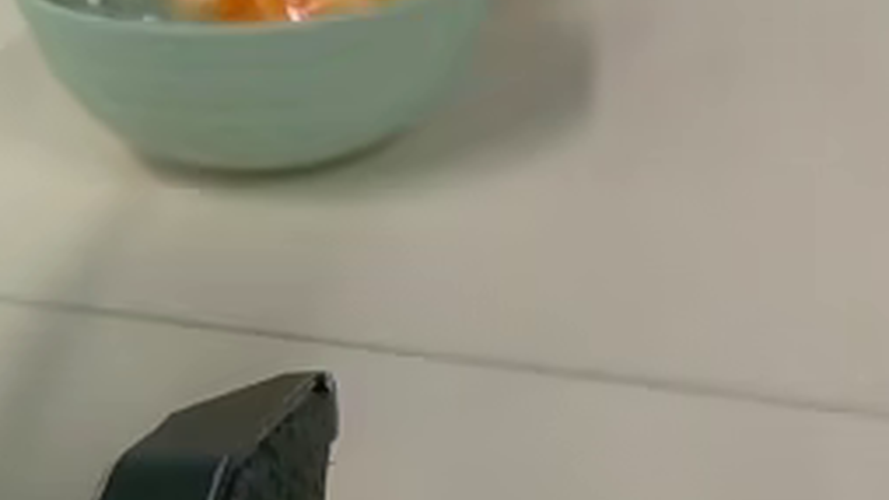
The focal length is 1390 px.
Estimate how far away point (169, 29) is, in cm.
33.8
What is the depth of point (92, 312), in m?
0.351
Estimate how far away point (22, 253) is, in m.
0.378
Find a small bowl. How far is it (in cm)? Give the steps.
Pixel: (337, 75)
Edge pixels: (26, 16), (463, 75)
Size in the image = sqrt((463 - 26)^2 + (75 - 16)^2) = 441 px
Actual size: about 12.1 cm
Distance from the camera = focal length * actual size / size in the image = 1390 * 12.1 / 441 = 38.1 cm
